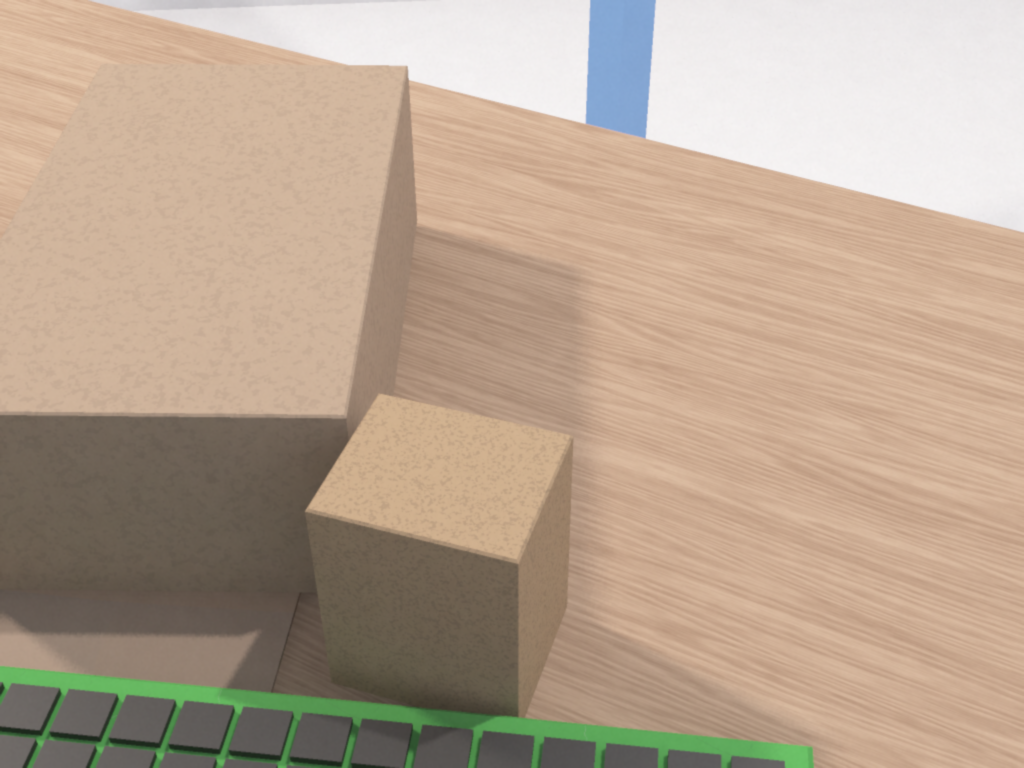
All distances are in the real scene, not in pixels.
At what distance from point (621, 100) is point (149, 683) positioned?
1.336m

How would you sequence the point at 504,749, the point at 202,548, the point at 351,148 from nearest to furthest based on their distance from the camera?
the point at 504,749 → the point at 202,548 → the point at 351,148

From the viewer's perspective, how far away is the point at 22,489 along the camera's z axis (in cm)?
42.8

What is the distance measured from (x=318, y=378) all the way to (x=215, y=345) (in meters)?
0.041

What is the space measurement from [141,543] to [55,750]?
0.078 m

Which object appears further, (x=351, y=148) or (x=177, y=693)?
(x=351, y=148)

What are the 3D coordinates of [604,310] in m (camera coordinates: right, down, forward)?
(0.043, -0.034, 0.591)

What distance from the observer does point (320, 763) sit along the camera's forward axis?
390mm

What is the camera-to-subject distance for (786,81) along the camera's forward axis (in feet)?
8.327

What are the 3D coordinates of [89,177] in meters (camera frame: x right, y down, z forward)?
(-0.169, -0.083, 0.515)

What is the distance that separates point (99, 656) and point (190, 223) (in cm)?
16.3

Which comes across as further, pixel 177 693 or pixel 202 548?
pixel 202 548

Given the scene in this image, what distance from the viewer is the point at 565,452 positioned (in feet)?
1.303

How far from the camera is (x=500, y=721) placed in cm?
40.2

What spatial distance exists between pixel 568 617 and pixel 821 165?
1.972m

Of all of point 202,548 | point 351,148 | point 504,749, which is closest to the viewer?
point 504,749

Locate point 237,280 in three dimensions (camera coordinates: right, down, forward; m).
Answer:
(-0.098, -0.037, 0.460)

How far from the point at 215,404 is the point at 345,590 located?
73mm

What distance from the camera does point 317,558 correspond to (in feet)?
1.282

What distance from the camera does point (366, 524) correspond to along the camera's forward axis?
1.226ft

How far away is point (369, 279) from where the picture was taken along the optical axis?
0.461m

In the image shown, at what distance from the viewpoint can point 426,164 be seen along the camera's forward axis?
2.268 ft

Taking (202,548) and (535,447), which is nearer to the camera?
(535,447)
